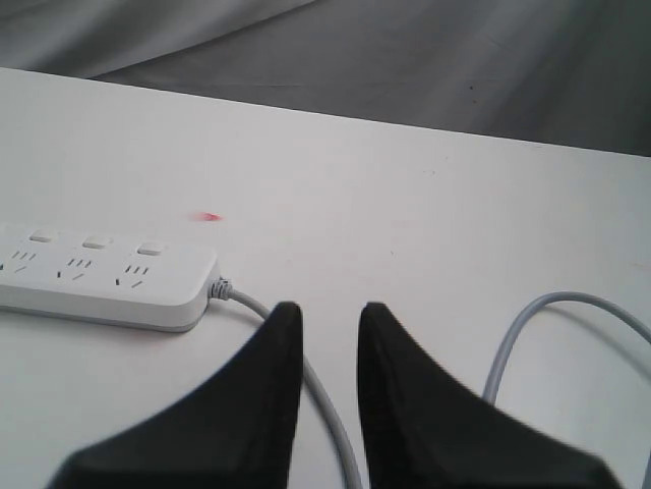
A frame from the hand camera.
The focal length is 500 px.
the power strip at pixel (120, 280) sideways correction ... 14.1 centimetres to the left.
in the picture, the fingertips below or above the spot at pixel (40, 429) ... Above.
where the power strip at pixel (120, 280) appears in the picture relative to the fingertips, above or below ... Above.
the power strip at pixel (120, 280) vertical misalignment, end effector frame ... 8.6 centimetres down.
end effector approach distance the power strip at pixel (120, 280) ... 21.6 centimetres.
